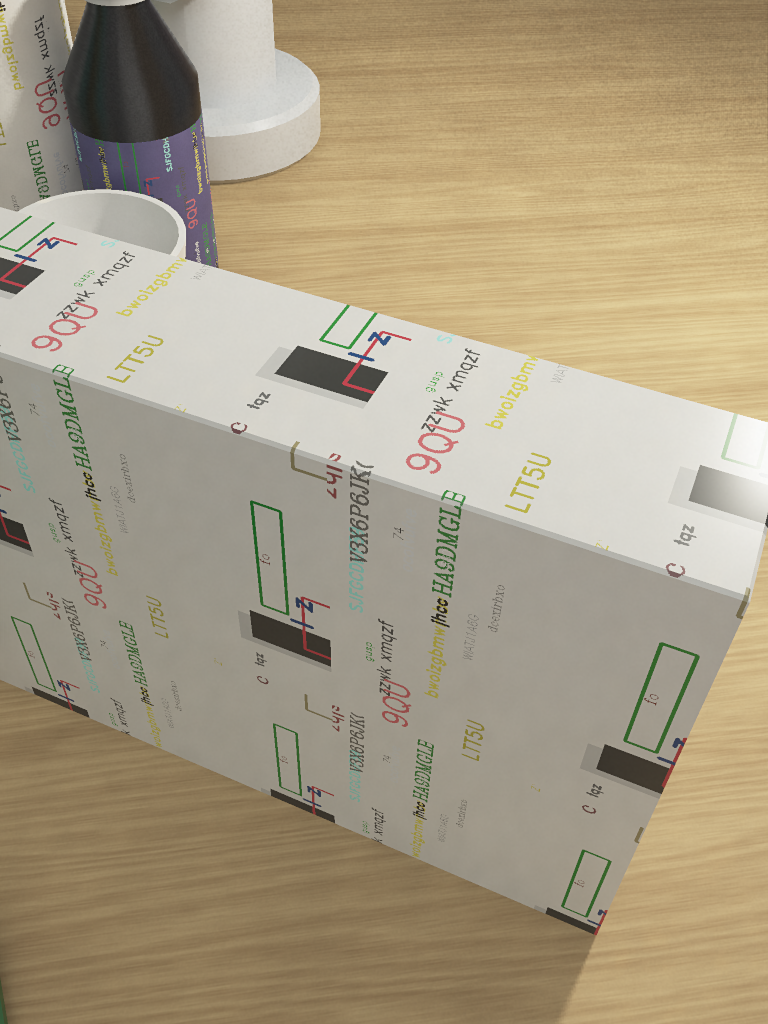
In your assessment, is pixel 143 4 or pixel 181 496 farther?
pixel 143 4

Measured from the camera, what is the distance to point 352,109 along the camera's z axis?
0.673 m

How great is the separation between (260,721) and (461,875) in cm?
8.0

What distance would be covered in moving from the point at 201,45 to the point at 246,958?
479 mm

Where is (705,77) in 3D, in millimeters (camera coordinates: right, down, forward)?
(229, -309, 721)

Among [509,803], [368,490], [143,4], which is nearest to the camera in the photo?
[368,490]

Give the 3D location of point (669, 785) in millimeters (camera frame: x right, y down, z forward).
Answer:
(95, 91, 338)

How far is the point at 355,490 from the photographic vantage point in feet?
0.690

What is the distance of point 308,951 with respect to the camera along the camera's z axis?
0.298 metres

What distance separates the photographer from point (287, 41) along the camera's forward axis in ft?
2.448

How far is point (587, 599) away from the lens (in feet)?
0.668

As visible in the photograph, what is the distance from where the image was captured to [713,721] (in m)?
0.355

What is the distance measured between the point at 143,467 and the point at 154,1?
1.397ft

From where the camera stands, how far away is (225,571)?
0.251m

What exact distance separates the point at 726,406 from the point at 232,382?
315 mm

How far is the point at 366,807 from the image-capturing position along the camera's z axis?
307 mm

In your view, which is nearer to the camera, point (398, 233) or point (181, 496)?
point (181, 496)

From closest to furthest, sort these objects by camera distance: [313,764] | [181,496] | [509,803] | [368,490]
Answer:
1. [368,490]
2. [181,496]
3. [509,803]
4. [313,764]

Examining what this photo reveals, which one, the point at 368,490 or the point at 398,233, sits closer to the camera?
the point at 368,490

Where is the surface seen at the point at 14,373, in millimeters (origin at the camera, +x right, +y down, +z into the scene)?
(-85, -32, 232)

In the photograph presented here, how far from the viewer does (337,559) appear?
229 mm

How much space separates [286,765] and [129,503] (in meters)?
0.106

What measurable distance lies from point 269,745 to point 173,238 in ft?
0.773
